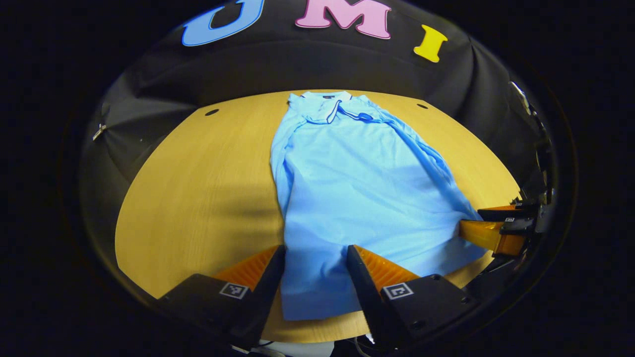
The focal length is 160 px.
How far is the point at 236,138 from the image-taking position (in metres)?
0.274

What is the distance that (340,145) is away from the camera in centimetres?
25.2

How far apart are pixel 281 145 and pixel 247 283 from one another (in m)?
0.220

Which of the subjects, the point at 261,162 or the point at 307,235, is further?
the point at 261,162

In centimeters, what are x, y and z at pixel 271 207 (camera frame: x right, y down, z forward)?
(-5.2, 3.5, 16.8)

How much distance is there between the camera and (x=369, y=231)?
0.155 meters

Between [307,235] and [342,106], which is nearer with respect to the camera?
[307,235]

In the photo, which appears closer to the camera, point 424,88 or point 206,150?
point 206,150

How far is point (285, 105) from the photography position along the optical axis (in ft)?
1.285

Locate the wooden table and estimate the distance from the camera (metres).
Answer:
[198, 188], 0.183 metres

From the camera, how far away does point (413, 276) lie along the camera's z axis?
0.229 feet

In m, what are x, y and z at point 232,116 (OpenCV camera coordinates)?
(-0.234, -0.200, 0.356)

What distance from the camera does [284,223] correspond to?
155 mm

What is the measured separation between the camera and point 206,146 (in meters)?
0.259

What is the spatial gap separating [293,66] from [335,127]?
14.72 inches

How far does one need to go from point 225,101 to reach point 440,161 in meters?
0.721

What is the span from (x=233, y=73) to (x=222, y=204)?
532mm

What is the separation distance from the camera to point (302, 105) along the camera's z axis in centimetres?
36.8
